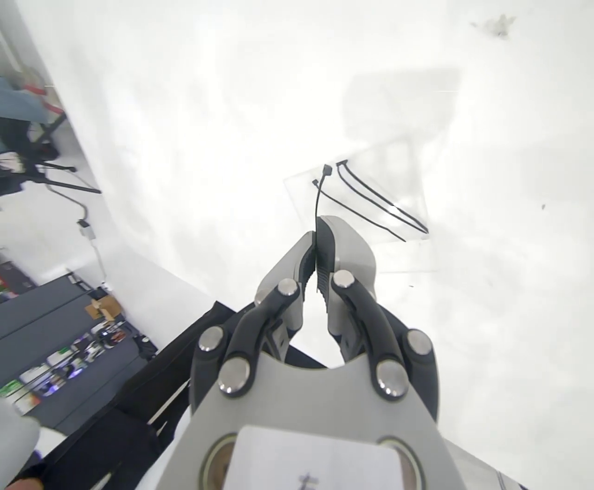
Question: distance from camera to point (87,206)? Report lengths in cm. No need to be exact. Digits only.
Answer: 228

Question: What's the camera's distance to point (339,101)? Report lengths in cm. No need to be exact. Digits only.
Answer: 16

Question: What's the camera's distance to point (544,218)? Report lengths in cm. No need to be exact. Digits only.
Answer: 14

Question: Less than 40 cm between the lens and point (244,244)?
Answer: yes

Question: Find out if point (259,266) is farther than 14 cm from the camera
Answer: yes

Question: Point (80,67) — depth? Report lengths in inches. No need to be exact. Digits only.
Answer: 11

